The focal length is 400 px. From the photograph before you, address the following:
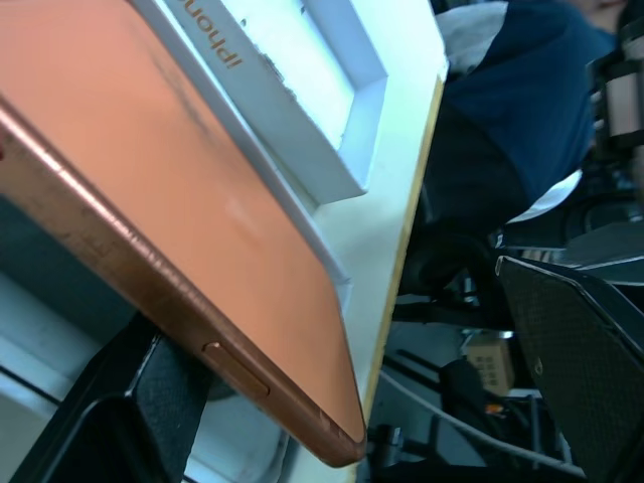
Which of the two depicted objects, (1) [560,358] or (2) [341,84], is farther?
(2) [341,84]

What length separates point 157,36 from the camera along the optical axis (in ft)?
0.407

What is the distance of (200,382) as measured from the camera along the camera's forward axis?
0.230 feet

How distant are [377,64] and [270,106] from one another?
139 mm

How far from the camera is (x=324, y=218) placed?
0.678 feet

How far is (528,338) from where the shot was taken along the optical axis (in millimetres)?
88

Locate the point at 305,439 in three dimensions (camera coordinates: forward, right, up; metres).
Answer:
(0.075, -0.003, -0.038)

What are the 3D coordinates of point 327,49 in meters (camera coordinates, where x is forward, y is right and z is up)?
(0.268, 0.004, 0.132)

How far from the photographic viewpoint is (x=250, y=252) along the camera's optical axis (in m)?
0.104

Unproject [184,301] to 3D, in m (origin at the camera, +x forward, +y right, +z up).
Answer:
(0.062, -0.022, -0.009)

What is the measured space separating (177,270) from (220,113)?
93 mm

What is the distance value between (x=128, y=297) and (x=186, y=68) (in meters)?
0.098

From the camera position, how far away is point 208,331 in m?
0.064

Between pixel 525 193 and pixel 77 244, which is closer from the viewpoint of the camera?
pixel 77 244

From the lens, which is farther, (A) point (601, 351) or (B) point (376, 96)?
(B) point (376, 96)

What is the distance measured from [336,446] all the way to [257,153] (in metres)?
0.108

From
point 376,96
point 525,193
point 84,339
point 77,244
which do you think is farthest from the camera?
point 525,193

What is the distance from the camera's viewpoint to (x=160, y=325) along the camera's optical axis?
6.2 cm

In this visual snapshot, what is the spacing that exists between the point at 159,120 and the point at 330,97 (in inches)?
7.11

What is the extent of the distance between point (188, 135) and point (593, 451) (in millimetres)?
113

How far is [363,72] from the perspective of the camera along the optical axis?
0.917 ft

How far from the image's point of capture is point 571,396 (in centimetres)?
7.2

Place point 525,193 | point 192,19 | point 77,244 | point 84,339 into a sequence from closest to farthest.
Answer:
point 77,244 < point 84,339 < point 192,19 < point 525,193
